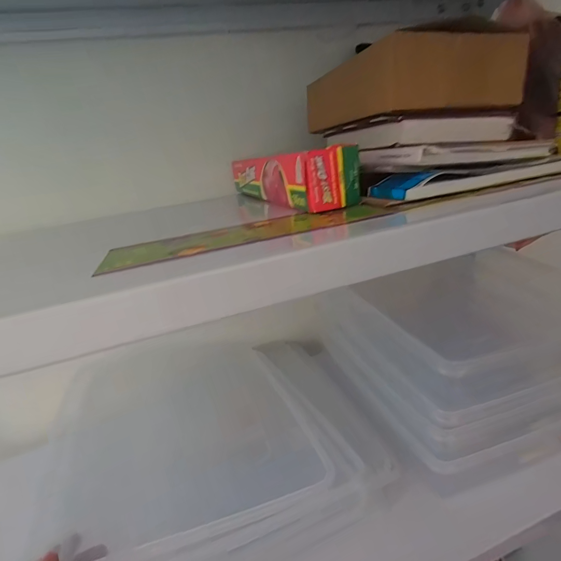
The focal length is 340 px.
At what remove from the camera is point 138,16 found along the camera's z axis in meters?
0.62

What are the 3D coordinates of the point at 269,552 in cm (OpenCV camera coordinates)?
(-1.3, 32.9, 41.6)

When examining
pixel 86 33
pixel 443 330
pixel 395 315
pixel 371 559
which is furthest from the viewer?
pixel 395 315

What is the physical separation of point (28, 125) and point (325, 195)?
0.55m

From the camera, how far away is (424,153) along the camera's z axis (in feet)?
0.95

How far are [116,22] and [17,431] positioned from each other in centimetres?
74.2

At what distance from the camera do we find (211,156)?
689 millimetres

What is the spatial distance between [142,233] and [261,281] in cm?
52.8

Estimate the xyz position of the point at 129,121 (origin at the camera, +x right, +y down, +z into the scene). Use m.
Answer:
(-0.282, -0.298, 0.645)

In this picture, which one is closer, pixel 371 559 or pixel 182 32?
pixel 371 559

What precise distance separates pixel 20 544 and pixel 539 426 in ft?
2.61

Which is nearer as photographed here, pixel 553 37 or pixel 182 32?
pixel 553 37

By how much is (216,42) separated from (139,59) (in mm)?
147

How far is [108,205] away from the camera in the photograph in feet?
2.06

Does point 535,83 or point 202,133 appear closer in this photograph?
point 535,83

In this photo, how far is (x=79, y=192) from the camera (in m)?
0.60

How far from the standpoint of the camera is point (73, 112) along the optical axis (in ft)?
1.97

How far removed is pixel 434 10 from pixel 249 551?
858 mm

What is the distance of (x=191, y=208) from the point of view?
2.257 feet

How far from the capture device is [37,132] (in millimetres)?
566

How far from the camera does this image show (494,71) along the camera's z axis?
1.094 feet

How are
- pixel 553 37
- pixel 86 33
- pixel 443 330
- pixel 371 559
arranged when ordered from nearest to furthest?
pixel 371 559 < pixel 553 37 < pixel 86 33 < pixel 443 330

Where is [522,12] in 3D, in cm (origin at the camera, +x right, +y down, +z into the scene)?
(37.2, -41.1, 52.9)
